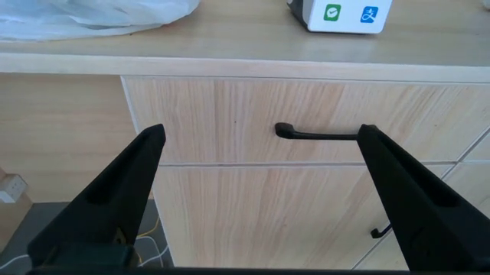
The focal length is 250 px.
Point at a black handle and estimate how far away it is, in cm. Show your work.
Position in the image: (318, 135)
Edges: (274, 128), (346, 140)
Span in pixels = sqrt((346 - 274)^2 + (140 - 128)^2) = 73 px
Physical span: about 8.7 cm
Distance = focal length * physical span / span in pixels = 250 * 8.7 / 73 = 29.8 cm
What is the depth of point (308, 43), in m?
0.27
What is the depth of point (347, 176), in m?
0.37
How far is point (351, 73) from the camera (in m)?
0.25
